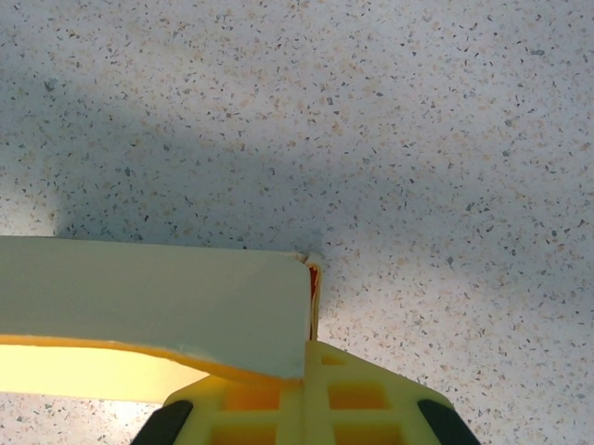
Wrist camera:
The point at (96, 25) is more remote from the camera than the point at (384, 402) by 0.150m.
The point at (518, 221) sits 0.199m from the camera.
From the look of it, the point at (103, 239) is 0.209m from the camera.
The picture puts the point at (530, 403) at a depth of 0.193m.
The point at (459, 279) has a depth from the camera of 0.199m.
